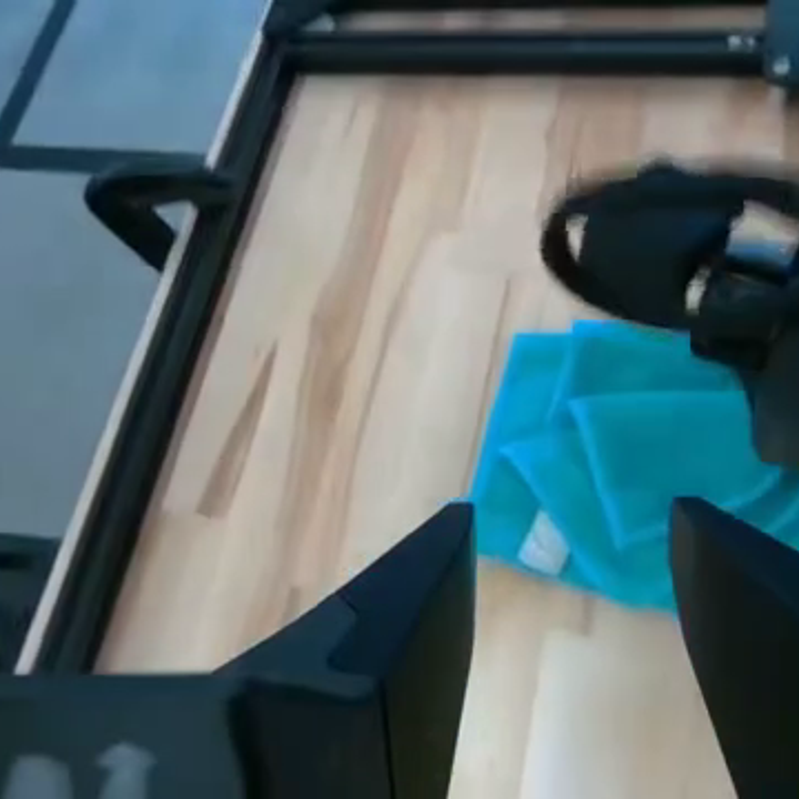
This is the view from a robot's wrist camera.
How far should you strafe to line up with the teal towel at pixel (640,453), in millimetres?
54 mm to the right
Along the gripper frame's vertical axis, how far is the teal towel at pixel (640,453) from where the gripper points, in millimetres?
82 mm down
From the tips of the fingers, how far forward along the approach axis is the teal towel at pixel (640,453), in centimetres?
21.7 cm
